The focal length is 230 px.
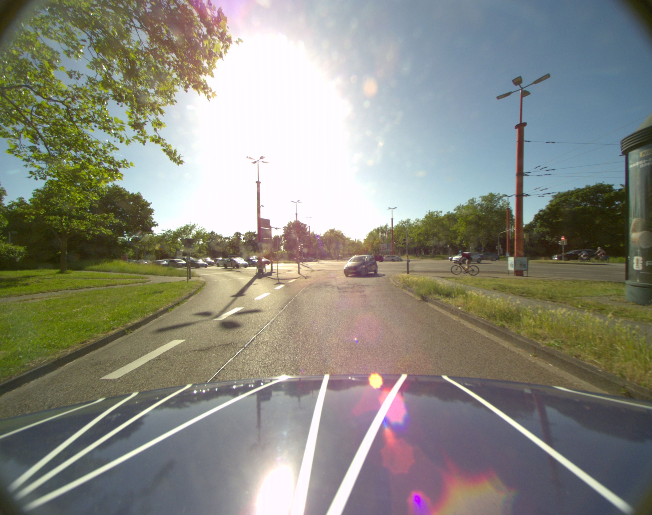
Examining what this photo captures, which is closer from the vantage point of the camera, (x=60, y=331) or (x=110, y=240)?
(x=60, y=331)

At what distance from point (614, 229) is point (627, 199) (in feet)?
178

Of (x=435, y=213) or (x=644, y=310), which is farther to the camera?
(x=435, y=213)

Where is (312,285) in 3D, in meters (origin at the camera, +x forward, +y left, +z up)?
(13.69, 0.86, -1.49)

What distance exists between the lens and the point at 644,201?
566 centimetres

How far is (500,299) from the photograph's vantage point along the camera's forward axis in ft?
24.3

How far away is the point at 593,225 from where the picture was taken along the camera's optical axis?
42401 millimetres

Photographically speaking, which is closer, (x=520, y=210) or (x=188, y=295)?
(x=188, y=295)

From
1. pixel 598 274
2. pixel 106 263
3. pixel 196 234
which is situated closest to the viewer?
pixel 598 274

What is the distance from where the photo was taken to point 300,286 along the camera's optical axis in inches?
525

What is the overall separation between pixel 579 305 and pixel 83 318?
13663mm

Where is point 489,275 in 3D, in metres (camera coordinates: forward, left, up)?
(17.23, -12.22, -1.15)

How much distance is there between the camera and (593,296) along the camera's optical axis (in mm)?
7429

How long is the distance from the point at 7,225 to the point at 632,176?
85.9ft

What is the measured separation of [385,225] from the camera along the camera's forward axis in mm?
69108

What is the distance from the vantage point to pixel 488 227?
197ft

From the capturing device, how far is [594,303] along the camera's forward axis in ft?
21.0

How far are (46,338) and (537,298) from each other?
12.8 meters

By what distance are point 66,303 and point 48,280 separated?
936cm

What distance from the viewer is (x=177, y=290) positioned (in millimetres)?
12061

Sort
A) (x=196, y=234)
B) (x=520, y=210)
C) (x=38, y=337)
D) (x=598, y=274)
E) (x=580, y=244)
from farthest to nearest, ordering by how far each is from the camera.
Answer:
(x=196, y=234) → (x=580, y=244) → (x=598, y=274) → (x=520, y=210) → (x=38, y=337)

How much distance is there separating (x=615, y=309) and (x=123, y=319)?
1276 centimetres

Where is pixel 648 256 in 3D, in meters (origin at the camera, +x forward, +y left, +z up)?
(5.63, -7.90, 0.08)
